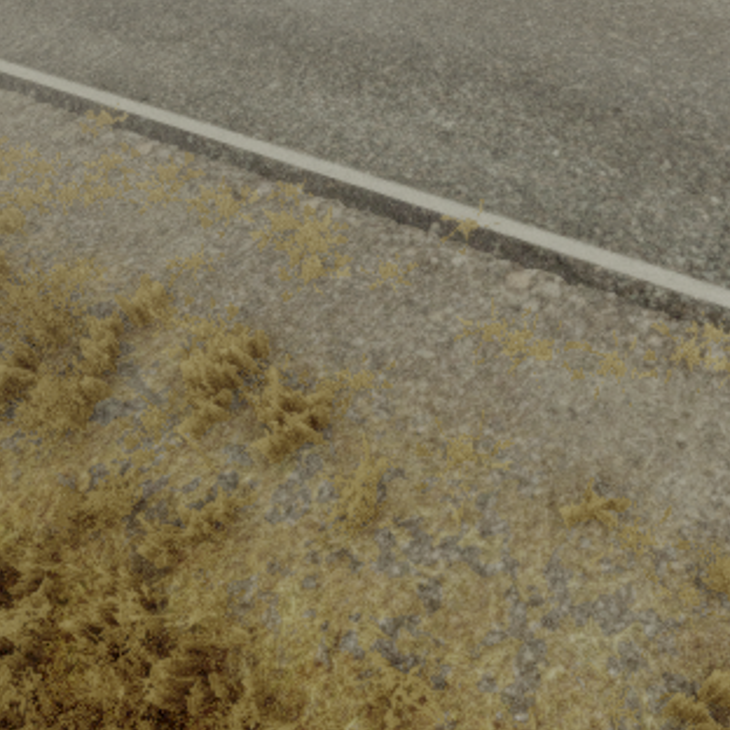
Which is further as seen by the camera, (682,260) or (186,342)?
(186,342)

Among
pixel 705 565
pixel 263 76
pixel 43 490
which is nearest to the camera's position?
pixel 705 565

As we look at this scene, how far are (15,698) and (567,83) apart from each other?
683cm

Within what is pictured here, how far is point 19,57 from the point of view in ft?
33.4

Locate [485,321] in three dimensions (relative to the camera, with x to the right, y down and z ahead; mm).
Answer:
(1011, -358, 6031)

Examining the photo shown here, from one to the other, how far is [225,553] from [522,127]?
4764 mm

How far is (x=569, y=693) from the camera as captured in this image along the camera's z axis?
4.20 m

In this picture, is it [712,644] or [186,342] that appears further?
[186,342]

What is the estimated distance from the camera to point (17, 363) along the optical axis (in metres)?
6.64

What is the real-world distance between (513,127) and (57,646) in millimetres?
5706

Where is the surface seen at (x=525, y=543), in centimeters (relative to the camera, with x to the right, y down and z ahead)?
(106, 115, 479)

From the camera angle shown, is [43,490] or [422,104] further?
[422,104]

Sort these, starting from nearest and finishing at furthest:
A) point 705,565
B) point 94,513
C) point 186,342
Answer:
point 705,565 → point 94,513 → point 186,342

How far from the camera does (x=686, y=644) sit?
4173 millimetres

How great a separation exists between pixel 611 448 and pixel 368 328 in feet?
7.36

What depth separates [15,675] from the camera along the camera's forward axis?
5.16 metres

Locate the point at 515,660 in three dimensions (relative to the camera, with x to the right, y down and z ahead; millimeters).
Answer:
(906, 1723, 4378)

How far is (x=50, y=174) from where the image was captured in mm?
8639

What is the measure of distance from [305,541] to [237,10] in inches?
295

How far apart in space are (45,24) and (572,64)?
712 centimetres

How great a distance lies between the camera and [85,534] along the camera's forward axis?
575 cm

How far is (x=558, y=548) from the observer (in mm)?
4717

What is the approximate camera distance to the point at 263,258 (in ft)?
23.2
